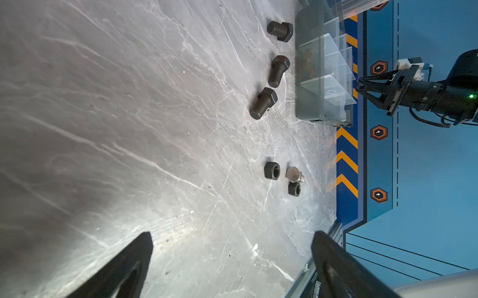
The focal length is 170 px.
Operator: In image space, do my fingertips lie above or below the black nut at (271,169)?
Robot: Below.
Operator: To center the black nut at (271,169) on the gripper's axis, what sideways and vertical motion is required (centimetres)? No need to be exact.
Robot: 6 cm right / 5 cm down.
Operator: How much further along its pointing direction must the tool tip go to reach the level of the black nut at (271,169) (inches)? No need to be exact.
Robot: Roughly 6 in.
